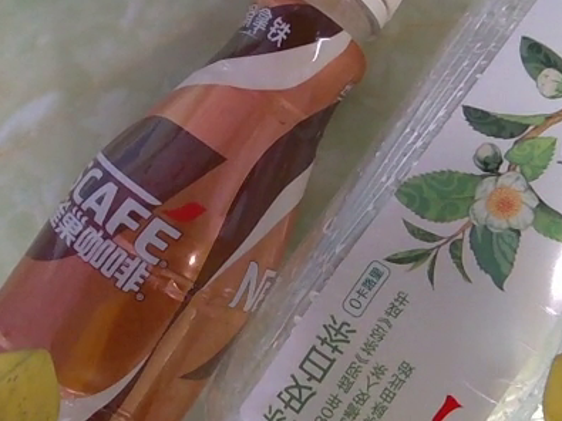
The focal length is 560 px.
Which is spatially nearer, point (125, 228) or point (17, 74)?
point (125, 228)

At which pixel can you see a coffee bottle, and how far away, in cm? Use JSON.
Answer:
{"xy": [171, 255], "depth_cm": 12.7}

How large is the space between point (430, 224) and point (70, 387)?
3.35 inches

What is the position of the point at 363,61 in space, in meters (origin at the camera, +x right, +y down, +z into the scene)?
(0.023, -0.041, 0.150)

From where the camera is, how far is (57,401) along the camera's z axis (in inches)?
3.86

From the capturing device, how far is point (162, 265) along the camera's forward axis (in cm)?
12.7

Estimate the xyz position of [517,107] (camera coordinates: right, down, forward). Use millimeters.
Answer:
(47, -20, 108)

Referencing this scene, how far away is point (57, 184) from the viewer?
0.628 feet

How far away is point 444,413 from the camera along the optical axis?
0.12 meters

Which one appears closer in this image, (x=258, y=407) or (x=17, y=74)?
(x=258, y=407)

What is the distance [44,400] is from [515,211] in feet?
0.30

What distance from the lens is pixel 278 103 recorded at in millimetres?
138

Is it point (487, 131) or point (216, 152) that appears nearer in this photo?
point (487, 131)

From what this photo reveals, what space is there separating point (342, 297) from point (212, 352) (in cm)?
4.0

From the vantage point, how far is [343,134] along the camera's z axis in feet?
0.57

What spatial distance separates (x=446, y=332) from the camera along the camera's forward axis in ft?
0.38

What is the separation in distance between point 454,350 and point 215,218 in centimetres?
5.9

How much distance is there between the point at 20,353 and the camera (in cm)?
8.8
